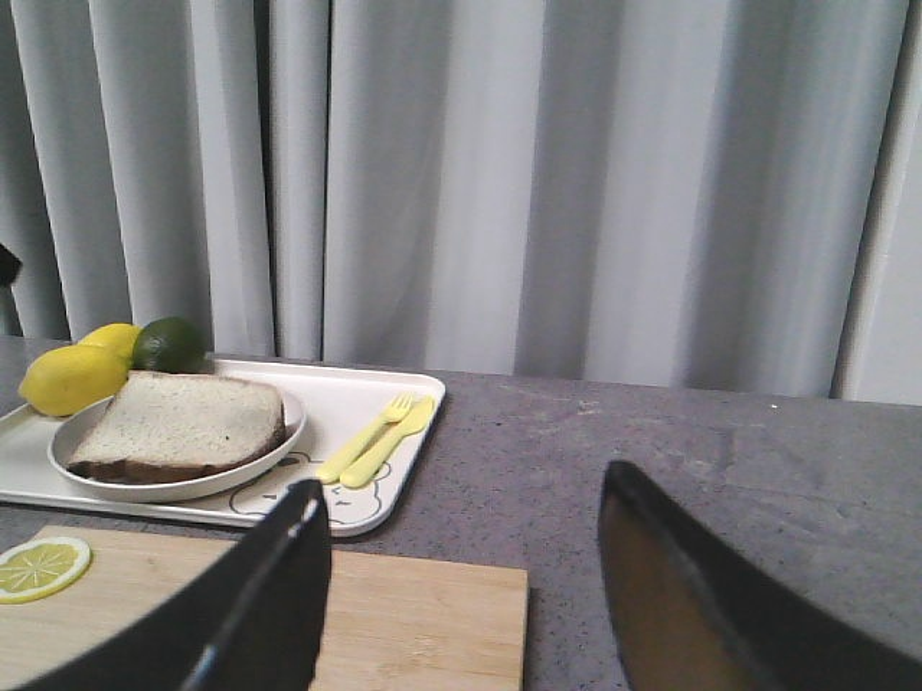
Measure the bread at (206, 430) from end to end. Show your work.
Physical span ~ 14.3 cm
Edges: (96, 424), (285, 436)
Apparent span = sqrt((285 - 96)**2 + (436 - 424)**2) = 189 px
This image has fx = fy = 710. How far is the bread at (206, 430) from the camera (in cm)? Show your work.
Distance from the camera = focal length * physical span / apparent span = 710 * 14.3 / 189 = 53.7 cm
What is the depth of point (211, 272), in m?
0.805
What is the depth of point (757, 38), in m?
0.655
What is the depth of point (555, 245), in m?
0.756
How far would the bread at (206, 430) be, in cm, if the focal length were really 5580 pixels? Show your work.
Distance from the camera = focal length * physical span / apparent span = 5580 * 14.3 / 189 = 422.2 cm
